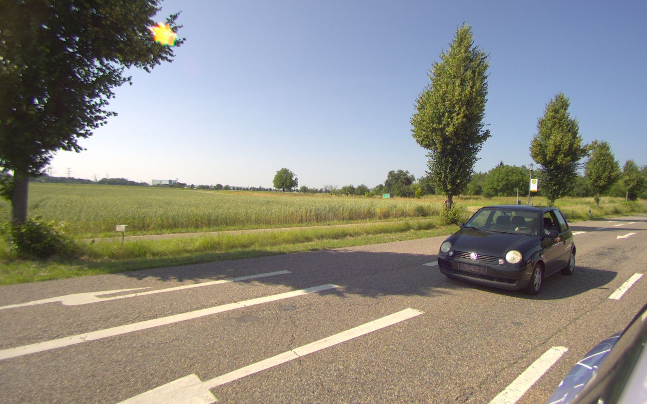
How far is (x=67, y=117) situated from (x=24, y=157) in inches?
46.9

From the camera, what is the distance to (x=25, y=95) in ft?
21.9

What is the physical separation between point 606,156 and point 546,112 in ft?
67.5

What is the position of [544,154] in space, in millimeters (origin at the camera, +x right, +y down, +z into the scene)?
(21299, -4001, 31685)

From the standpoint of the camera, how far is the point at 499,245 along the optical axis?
5767mm

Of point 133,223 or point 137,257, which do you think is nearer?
point 137,257

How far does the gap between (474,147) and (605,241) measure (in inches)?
320

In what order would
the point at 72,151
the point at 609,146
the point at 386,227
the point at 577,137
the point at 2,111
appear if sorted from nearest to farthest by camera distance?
the point at 2,111 < the point at 72,151 < the point at 386,227 < the point at 577,137 < the point at 609,146

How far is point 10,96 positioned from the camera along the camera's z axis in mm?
6502

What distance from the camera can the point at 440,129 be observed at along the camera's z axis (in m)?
18.6

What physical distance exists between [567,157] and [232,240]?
32692mm

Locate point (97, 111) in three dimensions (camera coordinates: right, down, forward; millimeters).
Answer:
(-5794, -2189, 8743)

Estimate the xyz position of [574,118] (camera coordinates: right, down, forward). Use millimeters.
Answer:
(23767, -7210, 31178)

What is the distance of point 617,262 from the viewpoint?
8.43 meters

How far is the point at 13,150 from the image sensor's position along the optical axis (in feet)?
23.1

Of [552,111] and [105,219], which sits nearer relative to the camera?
[105,219]

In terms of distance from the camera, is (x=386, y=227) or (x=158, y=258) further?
(x=386, y=227)

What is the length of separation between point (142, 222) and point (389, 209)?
53.5 feet

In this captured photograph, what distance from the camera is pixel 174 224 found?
49.1 ft

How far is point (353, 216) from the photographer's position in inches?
872

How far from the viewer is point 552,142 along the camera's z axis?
3085cm

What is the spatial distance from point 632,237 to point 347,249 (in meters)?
13.3

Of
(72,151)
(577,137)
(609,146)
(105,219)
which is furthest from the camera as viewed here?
(609,146)
